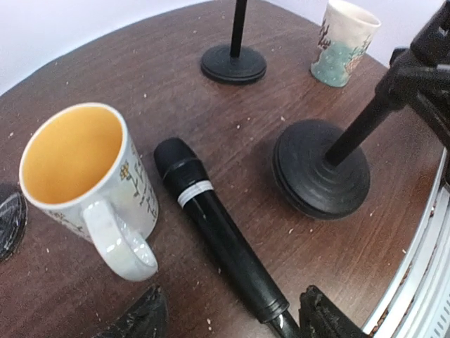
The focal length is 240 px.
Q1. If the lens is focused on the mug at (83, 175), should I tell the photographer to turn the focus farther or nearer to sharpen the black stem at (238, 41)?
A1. farther

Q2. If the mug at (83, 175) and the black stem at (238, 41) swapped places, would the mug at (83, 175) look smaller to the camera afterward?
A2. yes

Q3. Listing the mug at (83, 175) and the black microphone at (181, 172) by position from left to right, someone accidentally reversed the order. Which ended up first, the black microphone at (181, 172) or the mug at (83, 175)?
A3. the black microphone

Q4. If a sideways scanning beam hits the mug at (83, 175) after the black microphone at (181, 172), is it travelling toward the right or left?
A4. left

